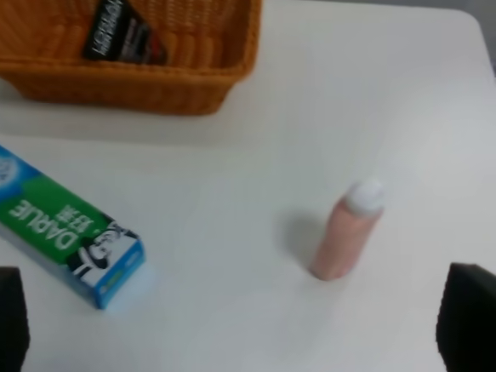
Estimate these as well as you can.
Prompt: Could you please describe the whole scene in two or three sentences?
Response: A white tabletop holds a green and blue Darlie box on the left and a small pink cylindrical item with a pale top on the right. At the upper left is an orange-brown basket or tray with a black item inside it. Dark gripper fingers show at the lower left and right edges of the view.

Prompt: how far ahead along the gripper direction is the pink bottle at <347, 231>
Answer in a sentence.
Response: Along where the gripper points, the separation between its tips and the pink bottle at <347, 231> is 10 inches.

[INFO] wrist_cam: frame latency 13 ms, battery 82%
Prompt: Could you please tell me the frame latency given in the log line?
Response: The frame latency in the log is 13 ms.

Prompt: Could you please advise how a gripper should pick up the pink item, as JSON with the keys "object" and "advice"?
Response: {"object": "pink cylindrical item", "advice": "Close the fingers gently around the sides of the pink body, and avoid pulling on the pale top in case it is a loose cap."}

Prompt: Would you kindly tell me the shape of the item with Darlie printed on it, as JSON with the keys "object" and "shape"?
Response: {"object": "Darlie item", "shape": "long rectangular box"}

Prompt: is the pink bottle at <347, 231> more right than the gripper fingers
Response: Yes.

